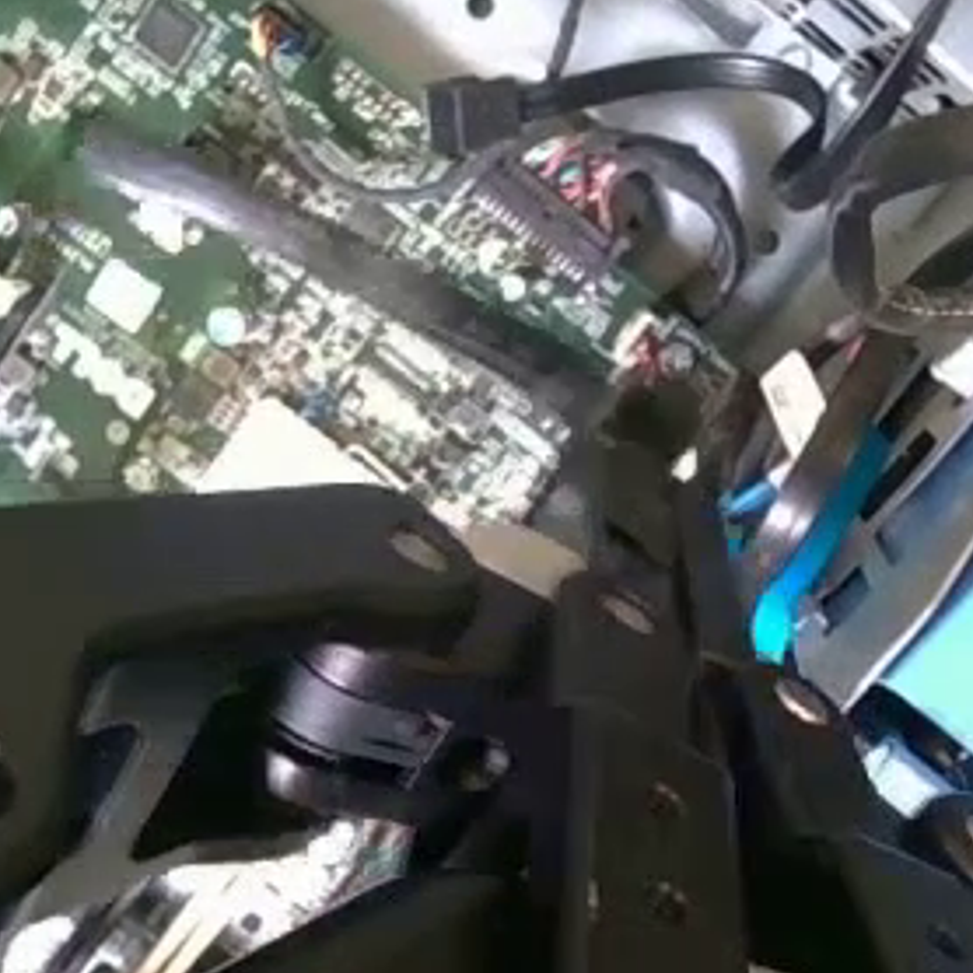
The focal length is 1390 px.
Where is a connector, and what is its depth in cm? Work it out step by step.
Pixel: (474, 113)
Edge pixels: (429, 120), (523, 111)
Apparent size = sqrt((523 - 429)**2 + (120 - 111)**2) = 94 px
Real size ~ 1.9 cm
Distance = focal length * real size / apparent size = 1390 * 1.9 / 94 = 28.1 cm
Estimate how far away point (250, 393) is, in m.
0.317
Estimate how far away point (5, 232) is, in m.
0.302
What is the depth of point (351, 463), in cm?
31.7
